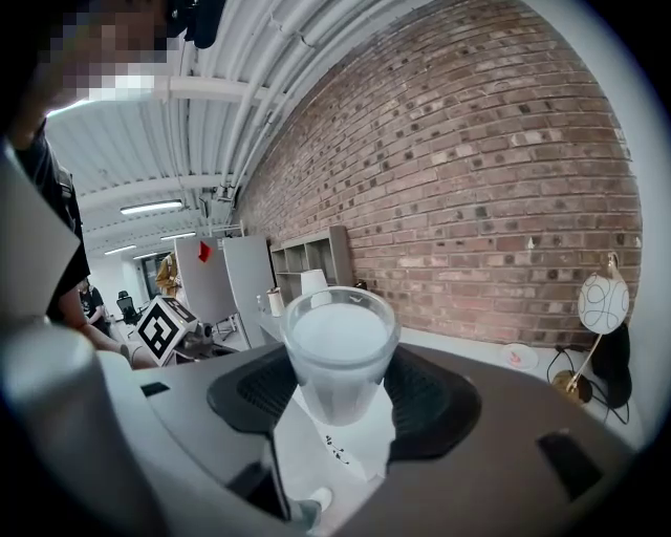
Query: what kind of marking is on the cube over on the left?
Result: It has a black and white blocky pattern, like a fiducial marker.
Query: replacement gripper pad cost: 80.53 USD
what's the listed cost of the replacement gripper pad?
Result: The replacement gripper pad costs 80.53 USD.
Query: Find the depth of the surface at (393,128). Measure in meters. Just the number.
Result: 0.581
Query: Which has the lower depth value, the surface at (349,127) or the upright cup at (341,351)?
Result: upright cup at (341,351)
Query: Could you figure out which of the surface at (200,223) and the surface at (408,278) is farther away?
Result: surface at (200,223)
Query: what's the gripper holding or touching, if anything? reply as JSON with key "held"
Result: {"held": "translucent cup"}
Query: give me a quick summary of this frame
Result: A wrist or gripper camera view of an office-like room with a cup between dark gripper fingers, a brick wall on the right, shelving at the back and people on the left.
